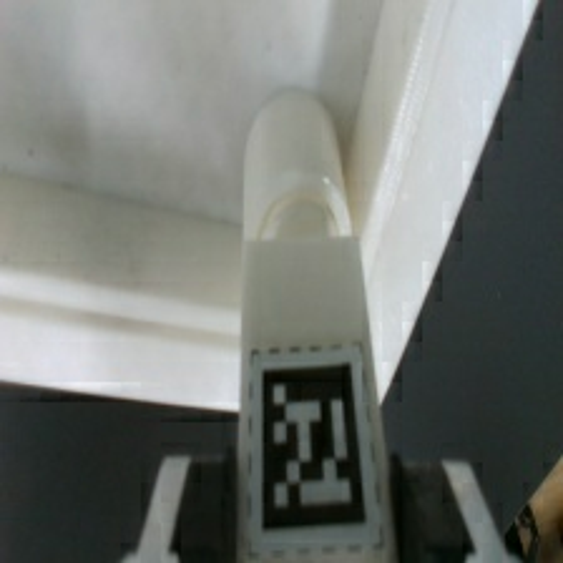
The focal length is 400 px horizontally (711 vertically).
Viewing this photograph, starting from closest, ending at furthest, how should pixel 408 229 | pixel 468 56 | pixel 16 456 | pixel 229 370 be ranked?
pixel 468 56 → pixel 408 229 → pixel 229 370 → pixel 16 456

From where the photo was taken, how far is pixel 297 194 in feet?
0.370

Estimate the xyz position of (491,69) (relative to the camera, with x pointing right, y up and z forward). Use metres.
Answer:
(0.053, 0.030, 0.103)

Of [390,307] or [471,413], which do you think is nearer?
[390,307]

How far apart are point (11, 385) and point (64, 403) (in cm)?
2.3

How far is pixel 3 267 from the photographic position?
120mm

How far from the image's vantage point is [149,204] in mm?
144

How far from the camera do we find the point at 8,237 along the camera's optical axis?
0.123 metres

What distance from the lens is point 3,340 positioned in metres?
0.129

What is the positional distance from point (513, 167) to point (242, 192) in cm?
10.3

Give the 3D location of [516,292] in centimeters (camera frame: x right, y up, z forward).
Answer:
(10.4, -0.4, 18.0)

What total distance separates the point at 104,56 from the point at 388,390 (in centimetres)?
15.3

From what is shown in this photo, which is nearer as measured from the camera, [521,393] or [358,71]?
[358,71]

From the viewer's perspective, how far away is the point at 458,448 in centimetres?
23.0

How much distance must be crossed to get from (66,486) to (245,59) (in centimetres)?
17.5

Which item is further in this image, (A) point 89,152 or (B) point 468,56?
(A) point 89,152

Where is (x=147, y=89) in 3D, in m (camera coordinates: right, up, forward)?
(-0.044, 0.034, 0.127)

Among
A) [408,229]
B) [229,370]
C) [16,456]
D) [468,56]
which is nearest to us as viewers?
[468,56]

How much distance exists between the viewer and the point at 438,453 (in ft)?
0.756

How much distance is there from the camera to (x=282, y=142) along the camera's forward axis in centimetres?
12.0

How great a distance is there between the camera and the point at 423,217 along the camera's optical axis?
0.122 metres

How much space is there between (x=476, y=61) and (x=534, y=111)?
0.057m

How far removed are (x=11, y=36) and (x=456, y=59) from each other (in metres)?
0.126
